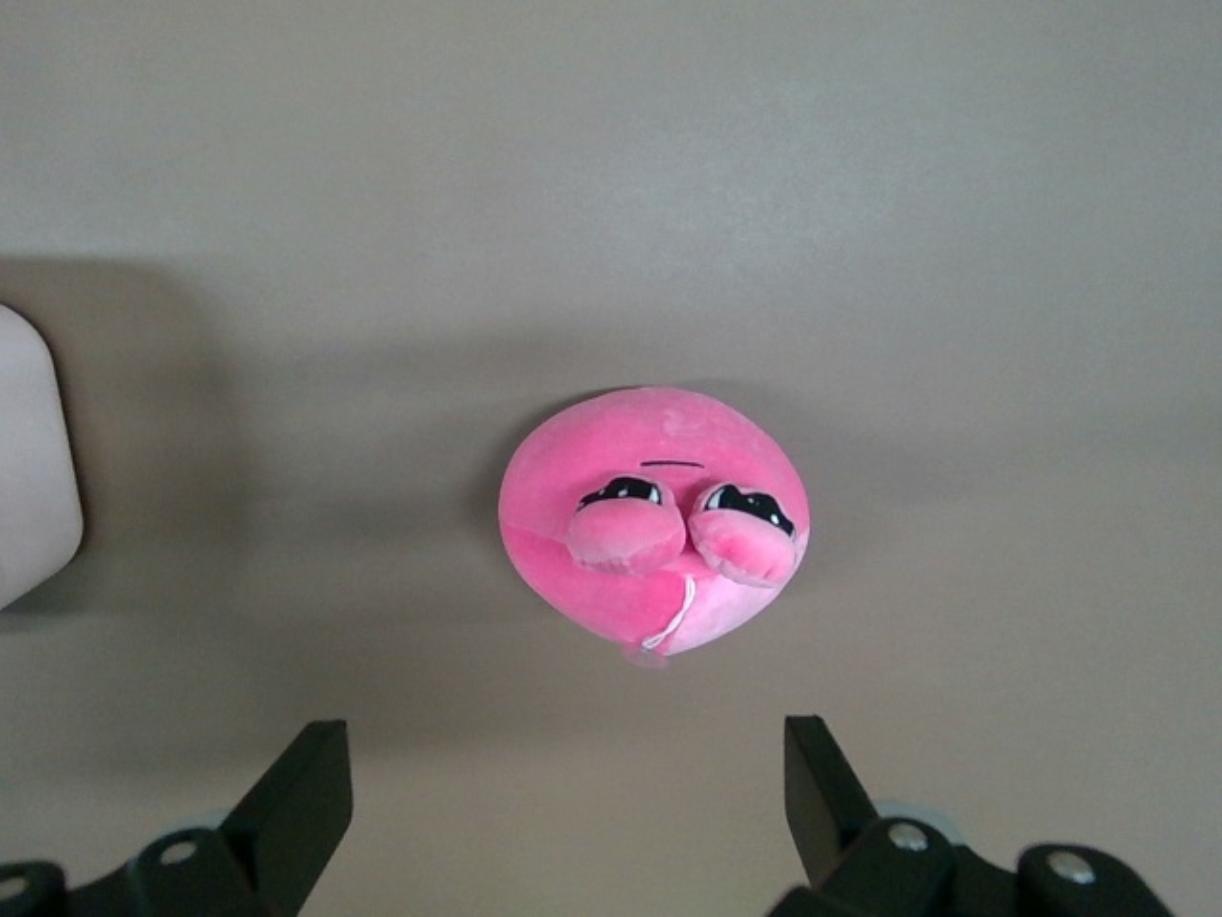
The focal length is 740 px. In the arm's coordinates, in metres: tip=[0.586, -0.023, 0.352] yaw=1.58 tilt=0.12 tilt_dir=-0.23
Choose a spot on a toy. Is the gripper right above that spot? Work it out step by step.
Toy: at (655, 516)
Going straight down, the gripper lands at: (600, 495)
Gap right in the picture ~ 0.025 m
Gap up in the picture ~ -0.005 m
Picture right, in the arm's axes = (cos(yaw), sin(yaw)) = (cos(1.58), sin(1.58)) = (-0.009, 1.000)
Picture up, in the arm's axes = (-sin(yaw), cos(yaw)) = (-1.000, -0.009)
Move = gap right * picture right + gap up * picture up = 0.025 * (-0.009, 1.000) + (-0.005) * (-1.000, -0.009) = (0.005, 0.025) m
Target = tip + move = (0.586, -0.023) + (0.005, 0.025) = (0.591, 0.002) m
Distance to move = sqrt(0.005**2 + 0.025**2) = 0.025 m
Lined up (within 0.02 m)? 0.025 >= 0.02, so no
